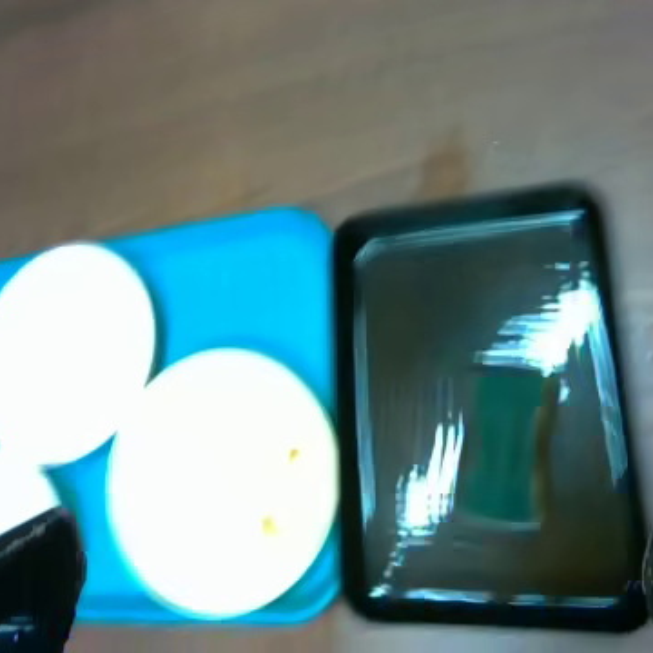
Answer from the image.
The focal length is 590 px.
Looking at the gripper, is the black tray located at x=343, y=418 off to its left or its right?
left
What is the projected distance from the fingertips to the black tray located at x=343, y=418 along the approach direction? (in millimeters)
288
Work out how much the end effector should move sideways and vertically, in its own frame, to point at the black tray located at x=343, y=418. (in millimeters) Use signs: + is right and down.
[-15, 167]
